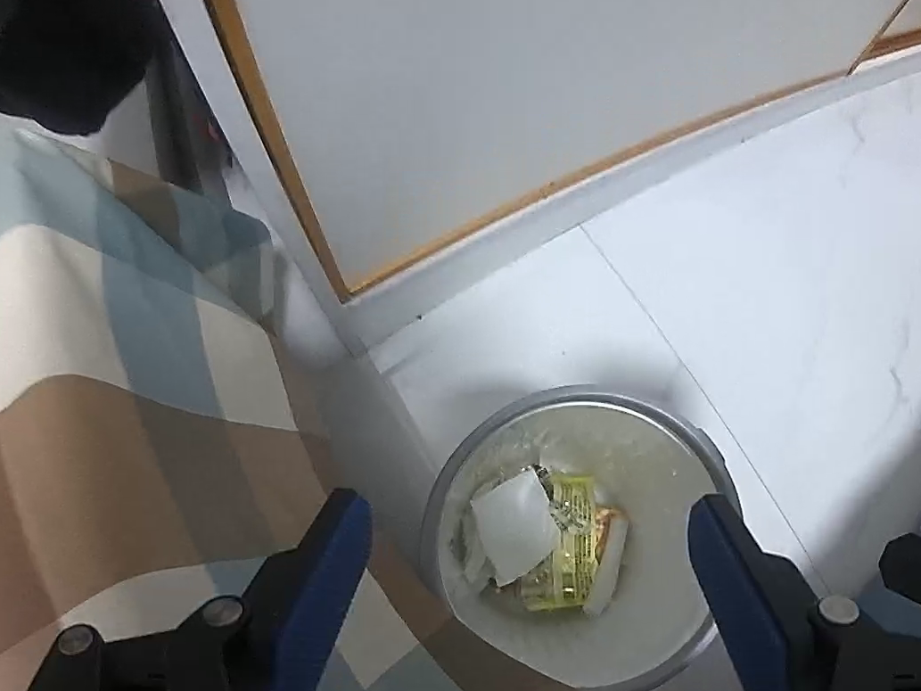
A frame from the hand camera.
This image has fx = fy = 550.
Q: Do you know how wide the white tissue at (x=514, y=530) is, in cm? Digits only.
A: 6.9
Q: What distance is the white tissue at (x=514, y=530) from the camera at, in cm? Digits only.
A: 46.5
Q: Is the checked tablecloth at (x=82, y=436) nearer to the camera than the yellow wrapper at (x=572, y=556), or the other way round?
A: checked tablecloth
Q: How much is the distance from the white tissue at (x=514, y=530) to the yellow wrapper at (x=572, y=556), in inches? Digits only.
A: 2.3
